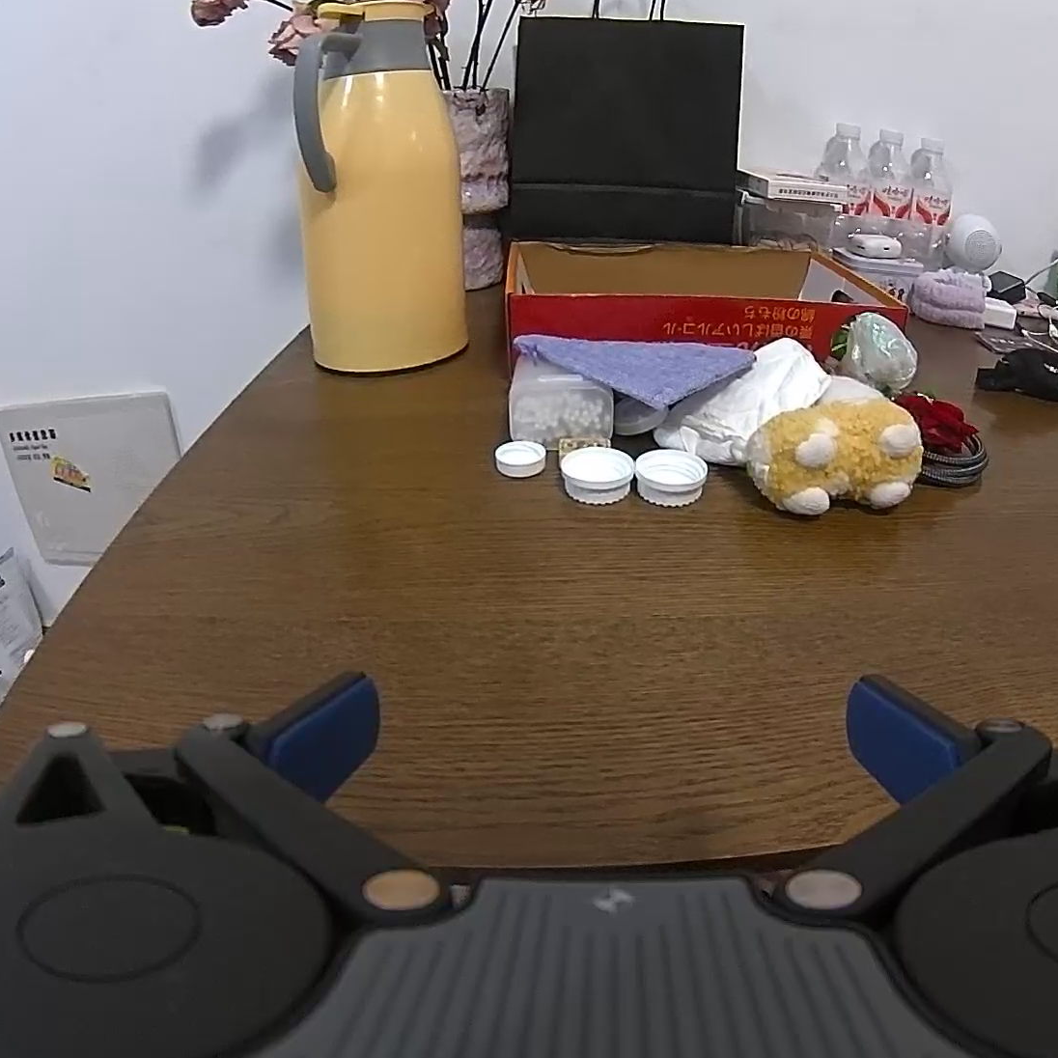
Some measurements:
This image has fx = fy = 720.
[request] If you walked around to the far side and faced the camera, would the yellow plush toy be on your right or left relative to the yellow jug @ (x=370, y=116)?
[reply] left
[request] In the camera image, the yellow plush toy is absent from which side of the yellow jug: left or right?
[reply] left
[request] If you scatter-plot the objects' pixel coordinates on matplotlib's default y-up axes without inverting them, which of the yellow plush toy or the yellow jug is plotted higher?
[reply] the yellow plush toy
[request] Pushing the purple cloth @ (x=949, y=294) from its right side in the image, would it travel toward the middle or the edge of the photo?
[reply] the middle
